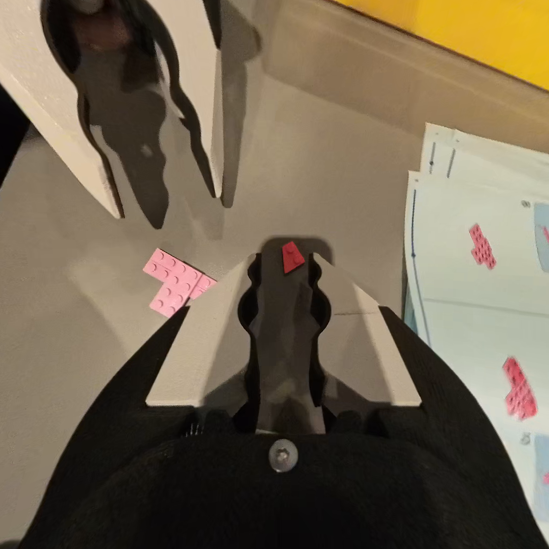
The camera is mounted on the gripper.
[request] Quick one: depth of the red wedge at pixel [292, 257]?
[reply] Around 16.6 centimeters.
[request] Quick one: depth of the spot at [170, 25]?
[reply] Around 10.9 centimeters.
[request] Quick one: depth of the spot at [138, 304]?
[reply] Around 15.8 centimeters.
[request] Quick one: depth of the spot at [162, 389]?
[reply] Around 6.8 centimeters.
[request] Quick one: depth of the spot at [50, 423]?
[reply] Around 14.7 centimeters.
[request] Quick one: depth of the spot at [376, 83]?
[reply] Around 18.8 centimeters.
